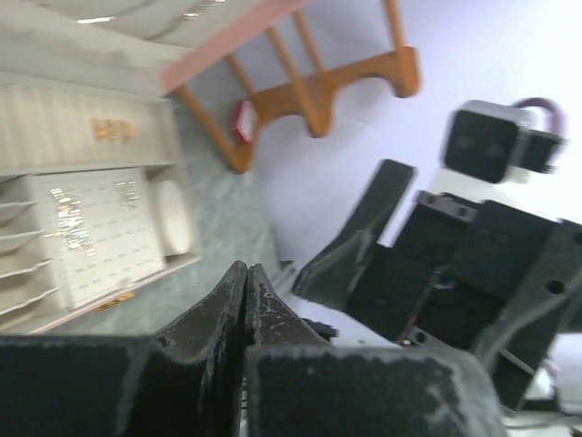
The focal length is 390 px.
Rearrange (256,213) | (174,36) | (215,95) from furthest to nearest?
1. (256,213)
2. (215,95)
3. (174,36)

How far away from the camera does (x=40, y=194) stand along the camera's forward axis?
10.02 inches

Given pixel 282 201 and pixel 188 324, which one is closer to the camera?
pixel 188 324

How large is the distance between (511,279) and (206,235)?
420 millimetres

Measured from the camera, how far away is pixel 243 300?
0.099m

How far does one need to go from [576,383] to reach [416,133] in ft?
1.797

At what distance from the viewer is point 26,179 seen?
24.8 centimetres

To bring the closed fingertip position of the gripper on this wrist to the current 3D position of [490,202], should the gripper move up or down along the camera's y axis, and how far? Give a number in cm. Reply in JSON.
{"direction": "up", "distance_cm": 2.8}

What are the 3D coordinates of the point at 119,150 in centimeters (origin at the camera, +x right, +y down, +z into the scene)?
(-15.2, -6.0, 33.8)

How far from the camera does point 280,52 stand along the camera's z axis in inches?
20.15

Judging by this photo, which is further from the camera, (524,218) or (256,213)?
(256,213)

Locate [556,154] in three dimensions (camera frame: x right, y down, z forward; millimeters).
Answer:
(152, -37, 234)

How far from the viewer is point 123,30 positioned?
288mm

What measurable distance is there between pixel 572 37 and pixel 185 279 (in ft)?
2.150

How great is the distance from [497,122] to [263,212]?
0.545 metres

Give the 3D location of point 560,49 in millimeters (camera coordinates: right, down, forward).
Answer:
(400, -251, 608)

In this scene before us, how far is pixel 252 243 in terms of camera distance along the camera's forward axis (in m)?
0.692

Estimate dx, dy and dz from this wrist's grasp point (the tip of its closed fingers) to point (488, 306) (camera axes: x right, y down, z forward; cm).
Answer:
(12.7, 3.1, 7.8)

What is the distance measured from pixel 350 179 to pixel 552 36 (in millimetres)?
371

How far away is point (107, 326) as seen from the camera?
0.382m

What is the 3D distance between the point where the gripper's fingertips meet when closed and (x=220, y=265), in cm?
45.2

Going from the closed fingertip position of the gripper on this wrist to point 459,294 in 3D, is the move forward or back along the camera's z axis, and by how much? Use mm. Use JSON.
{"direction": "forward", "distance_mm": 85}

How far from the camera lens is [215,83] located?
63.0 centimetres

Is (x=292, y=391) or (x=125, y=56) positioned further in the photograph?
(x=125, y=56)

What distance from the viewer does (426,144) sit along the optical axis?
699 millimetres

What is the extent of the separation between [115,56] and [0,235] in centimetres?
15.5

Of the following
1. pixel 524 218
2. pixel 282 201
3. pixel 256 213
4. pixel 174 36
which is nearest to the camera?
pixel 524 218
